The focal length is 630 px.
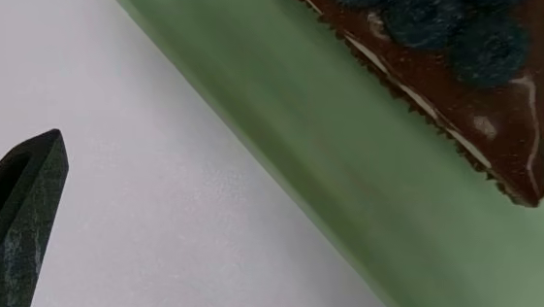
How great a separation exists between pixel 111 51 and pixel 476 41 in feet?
0.371

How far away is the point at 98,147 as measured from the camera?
203 millimetres

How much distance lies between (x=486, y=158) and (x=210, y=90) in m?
0.086

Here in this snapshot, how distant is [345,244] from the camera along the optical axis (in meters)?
0.196

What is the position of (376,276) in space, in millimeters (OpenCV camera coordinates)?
(33, 38, 196)

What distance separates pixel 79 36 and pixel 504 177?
0.436ft

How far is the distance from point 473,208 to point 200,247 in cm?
8.6

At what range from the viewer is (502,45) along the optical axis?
5.31 inches

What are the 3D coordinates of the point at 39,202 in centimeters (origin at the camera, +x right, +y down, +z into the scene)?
(-4.0, 0.8, 10.6)

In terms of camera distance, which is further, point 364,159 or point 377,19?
point 364,159

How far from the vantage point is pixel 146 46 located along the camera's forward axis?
0.196 meters

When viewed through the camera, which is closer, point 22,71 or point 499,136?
point 499,136

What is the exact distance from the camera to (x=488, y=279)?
0.192 meters

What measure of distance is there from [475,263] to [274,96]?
0.079 m

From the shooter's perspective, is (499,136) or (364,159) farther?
(364,159)

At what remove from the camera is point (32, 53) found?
0.660ft

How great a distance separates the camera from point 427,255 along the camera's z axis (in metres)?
0.193

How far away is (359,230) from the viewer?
7.68 inches

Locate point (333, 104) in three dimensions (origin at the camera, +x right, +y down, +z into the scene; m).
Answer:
(0.018, -0.015, 0.191)

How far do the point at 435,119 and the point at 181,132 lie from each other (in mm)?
82

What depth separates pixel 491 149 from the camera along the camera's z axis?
146 millimetres
